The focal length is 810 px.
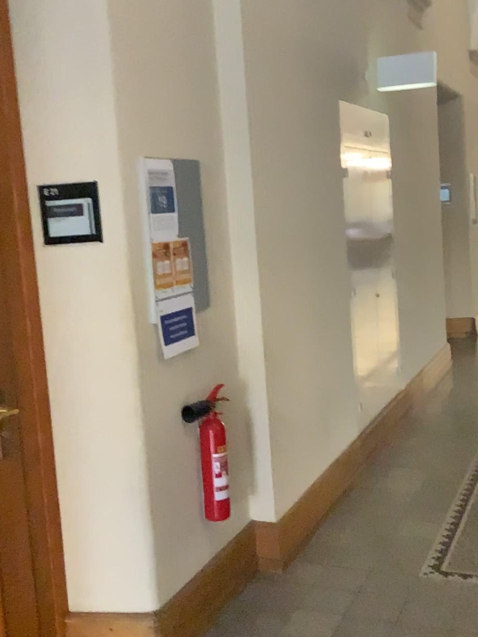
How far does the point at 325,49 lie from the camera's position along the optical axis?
178 inches

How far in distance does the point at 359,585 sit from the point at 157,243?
1669 millimetres

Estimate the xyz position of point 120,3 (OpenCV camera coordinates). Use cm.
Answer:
(-41, -108, 274)

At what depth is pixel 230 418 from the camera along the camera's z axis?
359 cm

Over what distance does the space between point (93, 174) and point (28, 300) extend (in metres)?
0.49

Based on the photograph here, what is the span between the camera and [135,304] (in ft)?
9.35

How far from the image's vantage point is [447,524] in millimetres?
3952

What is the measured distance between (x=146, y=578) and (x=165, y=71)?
6.18ft

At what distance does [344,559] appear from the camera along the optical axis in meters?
3.70

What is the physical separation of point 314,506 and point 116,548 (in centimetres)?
147

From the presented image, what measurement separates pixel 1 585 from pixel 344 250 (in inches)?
115

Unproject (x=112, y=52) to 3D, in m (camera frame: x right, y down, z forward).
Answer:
(-0.43, -0.89, 2.68)

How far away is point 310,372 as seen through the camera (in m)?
4.18

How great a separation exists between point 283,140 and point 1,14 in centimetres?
161

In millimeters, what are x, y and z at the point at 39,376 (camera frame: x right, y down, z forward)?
(-703, 205, 2862)

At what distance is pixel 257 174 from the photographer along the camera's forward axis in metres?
3.63

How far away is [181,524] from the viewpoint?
10.4ft

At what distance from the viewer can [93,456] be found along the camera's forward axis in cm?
288
